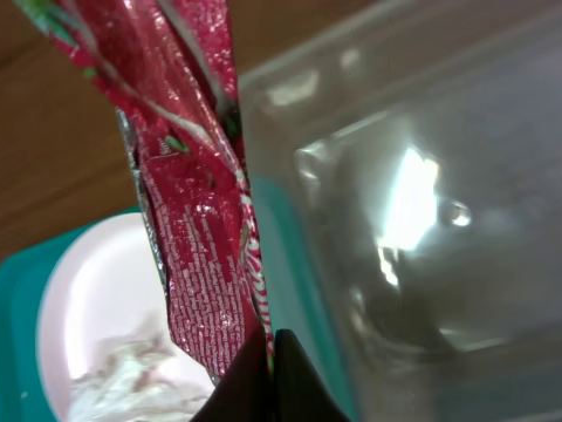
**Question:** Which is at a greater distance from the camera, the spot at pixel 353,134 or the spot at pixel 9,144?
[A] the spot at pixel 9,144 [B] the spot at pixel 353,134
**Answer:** [A]

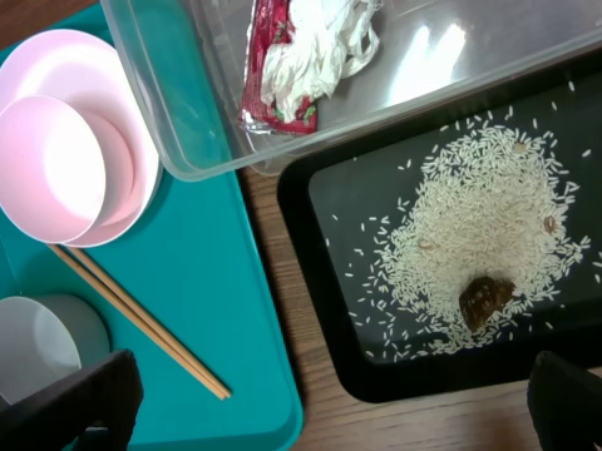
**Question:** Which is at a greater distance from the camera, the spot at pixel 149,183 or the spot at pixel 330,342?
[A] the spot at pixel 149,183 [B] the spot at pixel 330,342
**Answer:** [A]

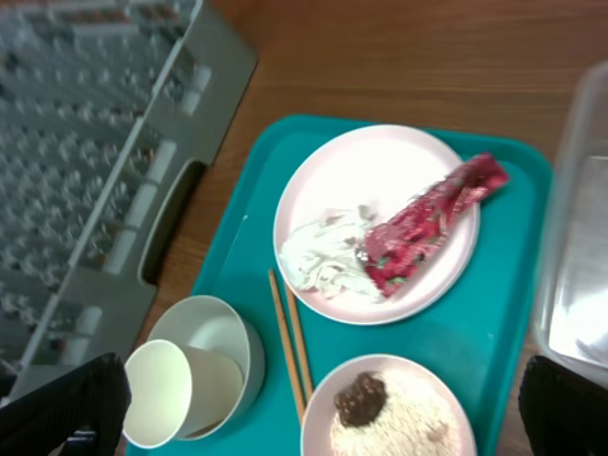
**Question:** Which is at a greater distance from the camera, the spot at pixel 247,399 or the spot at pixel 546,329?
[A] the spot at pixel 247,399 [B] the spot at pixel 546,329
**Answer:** [A]

